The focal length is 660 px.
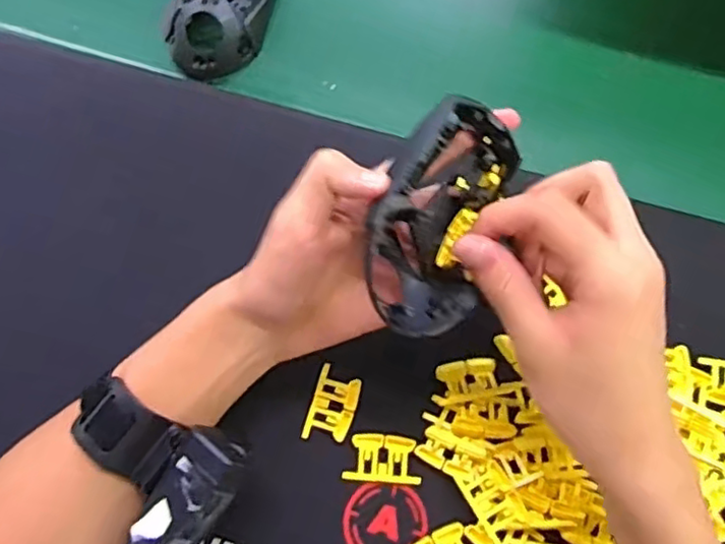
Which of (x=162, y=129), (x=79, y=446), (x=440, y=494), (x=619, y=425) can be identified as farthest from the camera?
(x=162, y=129)

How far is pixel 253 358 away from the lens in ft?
1.135

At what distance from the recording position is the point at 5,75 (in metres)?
0.490

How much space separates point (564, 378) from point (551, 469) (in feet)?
0.357

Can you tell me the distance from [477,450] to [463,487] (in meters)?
0.022

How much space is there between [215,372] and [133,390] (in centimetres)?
4.2

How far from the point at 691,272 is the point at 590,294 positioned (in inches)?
15.49

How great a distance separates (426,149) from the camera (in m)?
0.299

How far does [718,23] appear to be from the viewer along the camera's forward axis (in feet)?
1.737

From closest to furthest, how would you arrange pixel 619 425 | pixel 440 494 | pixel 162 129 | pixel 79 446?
1. pixel 619 425
2. pixel 79 446
3. pixel 440 494
4. pixel 162 129

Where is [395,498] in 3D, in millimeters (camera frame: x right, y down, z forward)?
(19, 130, 386)

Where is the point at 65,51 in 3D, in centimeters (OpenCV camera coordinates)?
(-23.3, -17.3, 51.1)

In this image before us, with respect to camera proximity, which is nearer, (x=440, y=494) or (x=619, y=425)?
(x=619, y=425)

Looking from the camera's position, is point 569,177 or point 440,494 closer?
point 569,177

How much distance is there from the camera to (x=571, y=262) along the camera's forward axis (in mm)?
283

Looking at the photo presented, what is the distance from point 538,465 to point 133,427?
0.725ft

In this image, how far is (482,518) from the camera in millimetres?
372

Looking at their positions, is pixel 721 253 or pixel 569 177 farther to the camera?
pixel 721 253

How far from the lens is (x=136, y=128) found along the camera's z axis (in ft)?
1.905

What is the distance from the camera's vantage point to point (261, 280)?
310 mm

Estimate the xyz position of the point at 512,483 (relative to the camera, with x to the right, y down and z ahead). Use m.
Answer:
(0.085, 0.118, 0.376)

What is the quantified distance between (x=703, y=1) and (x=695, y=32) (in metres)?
0.024

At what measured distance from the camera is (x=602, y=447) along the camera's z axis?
0.295 metres
